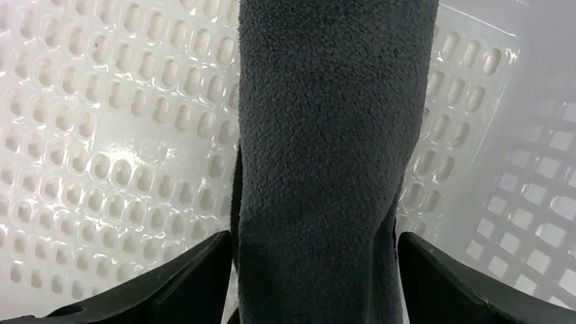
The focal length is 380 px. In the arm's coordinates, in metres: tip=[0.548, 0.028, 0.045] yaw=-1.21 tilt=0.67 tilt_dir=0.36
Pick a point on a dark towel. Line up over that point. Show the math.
Dark towel: at (336, 28)
Going straight down, the gripper lands at: (314, 241)
Error right in the picture ≈ 0.007 m
Error up in the picture ≈ 0.071 m
Picture right, in the arm's axes = (cos(yaw), sin(yaw)) = (cos(-1.21), sin(-1.21)) = (0.353, -0.936)
Picture up, in the arm's axes = (-sin(yaw), cos(yaw)) = (0.936, 0.353)
Move = error right × picture right + error up × picture up = 0.007 × (0.353, -0.936) + 0.071 × (0.936, 0.353) = (0.069, 0.019) m
New position = tip + move = (0.548, 0.028) + (0.069, 0.019) = (0.617, 0.047) m
Distance to move = √(0.069² + 0.019²) = 0.072 m
Lined up already (within 0.02 m)? 0.072 ≥ 0.02, so no
